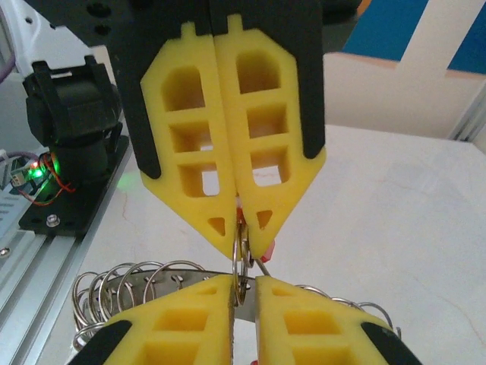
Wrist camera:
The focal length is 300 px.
Would moving the gripper 10 centimeters in its pointing direction leave it still before the green light at 36,173? Format: JSON -> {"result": true}
Sideways, where's the green light at 36,173 compared to the fingertips (cm)? Format: JSON Count right as positive. -> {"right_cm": -25.3}
